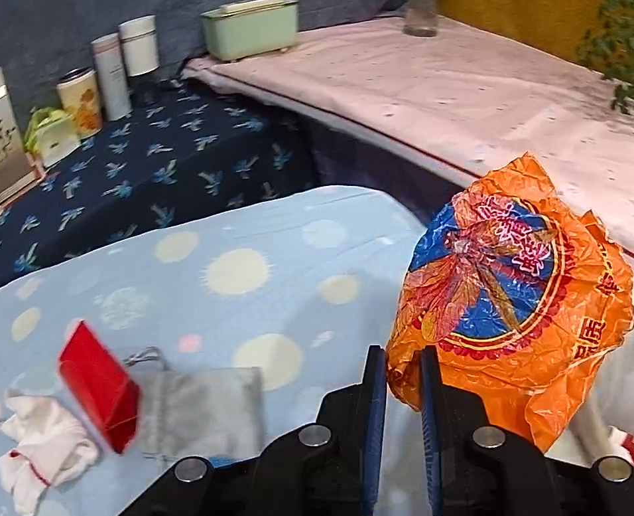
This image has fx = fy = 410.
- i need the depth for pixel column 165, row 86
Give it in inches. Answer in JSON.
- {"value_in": 34.9}
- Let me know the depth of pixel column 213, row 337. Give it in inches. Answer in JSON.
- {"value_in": 13.1}
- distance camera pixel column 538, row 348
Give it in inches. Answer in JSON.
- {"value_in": 4.9}
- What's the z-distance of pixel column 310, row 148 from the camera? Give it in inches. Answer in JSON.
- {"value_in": 32.5}
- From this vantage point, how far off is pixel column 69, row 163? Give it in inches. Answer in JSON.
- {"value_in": 26.7}
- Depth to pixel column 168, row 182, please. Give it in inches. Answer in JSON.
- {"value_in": 24.6}
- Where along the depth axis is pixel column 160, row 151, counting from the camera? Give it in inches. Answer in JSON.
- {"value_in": 26.3}
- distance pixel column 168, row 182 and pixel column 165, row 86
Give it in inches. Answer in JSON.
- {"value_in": 16.2}
